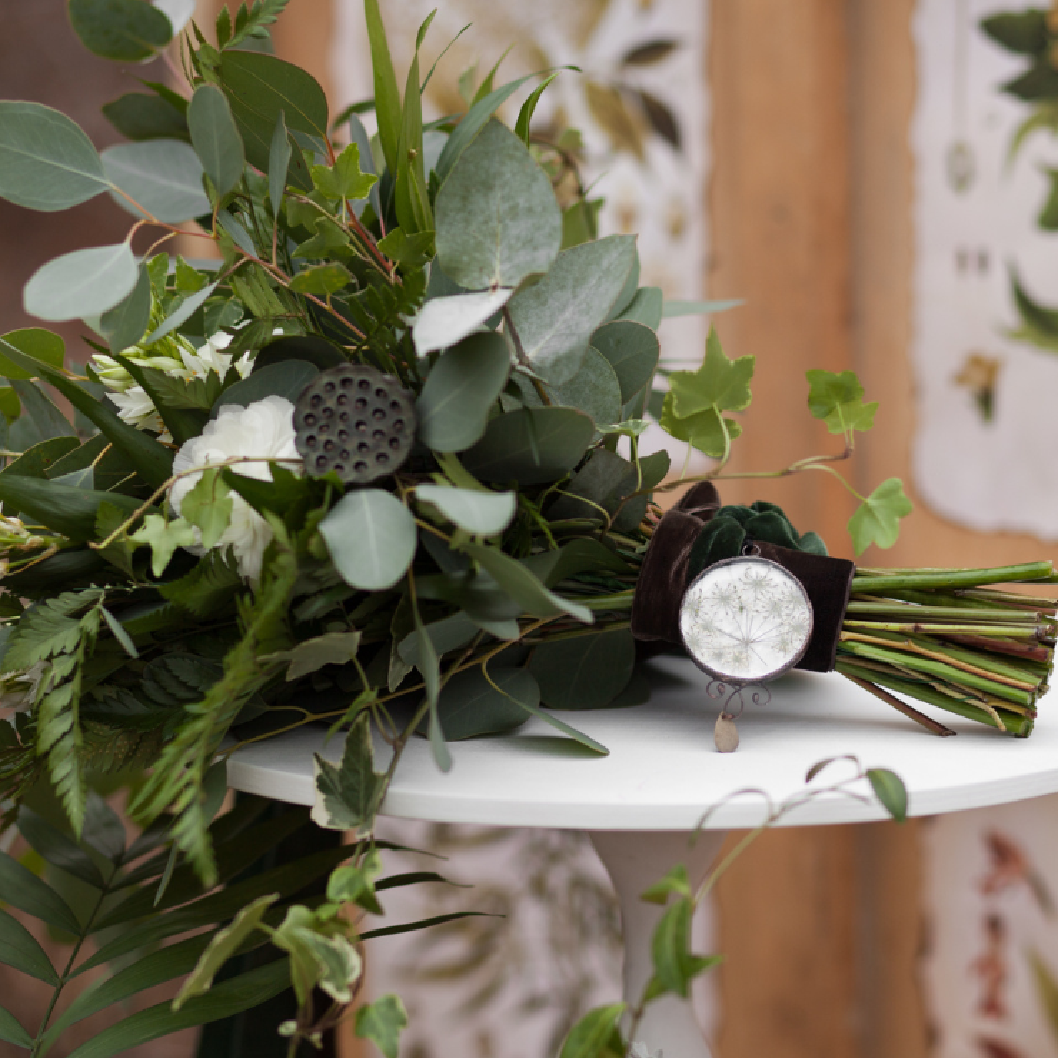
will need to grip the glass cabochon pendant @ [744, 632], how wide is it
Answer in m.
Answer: 0.059 m
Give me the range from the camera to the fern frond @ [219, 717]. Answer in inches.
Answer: 18.6 in
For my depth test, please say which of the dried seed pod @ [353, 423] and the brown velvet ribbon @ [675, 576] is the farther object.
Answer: The brown velvet ribbon
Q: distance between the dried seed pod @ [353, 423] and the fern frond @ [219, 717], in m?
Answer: 0.127 m
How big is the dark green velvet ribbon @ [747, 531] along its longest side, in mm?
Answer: 60 mm
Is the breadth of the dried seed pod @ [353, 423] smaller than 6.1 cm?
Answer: Yes
